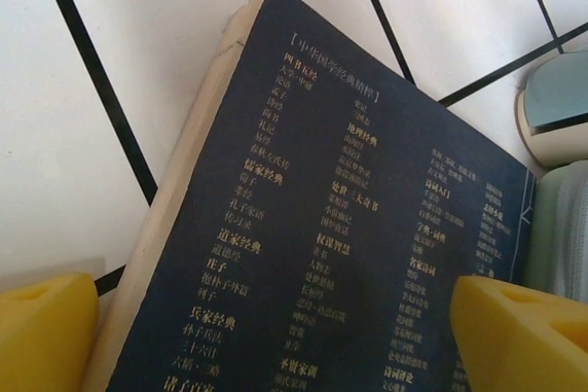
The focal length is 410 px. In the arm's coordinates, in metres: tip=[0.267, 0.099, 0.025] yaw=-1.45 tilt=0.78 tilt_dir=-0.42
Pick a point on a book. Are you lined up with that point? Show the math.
Book: at (333, 208)
Where the gripper would land if it went straight down: (272, 294)
Offset right in the image ≈ 0.019 m
Offset up in the image ≈ 0.020 m
Image right, in the arm's axes = (cos(yaw), sin(yaw)) = (cos(-1.45), sin(-1.45)) = (0.121, -0.993)
Image up, in the arm's axes = (-sin(yaw), cos(yaw)) = (0.993, 0.121)
Move = offset right * image right + offset up * image up = 0.019 * (0.121, -0.993) + 0.020 * (0.993, 0.121) = (0.022, -0.016) m
New position = tip + move = (0.267, 0.099) + (0.022, -0.016) = (0.289, 0.083) m
Distance to move = sqrt(0.022^2 + (-0.016)^2) = 0.027 m
Lined up (within 0.02 m)? 0.027 >= 0.02, so no
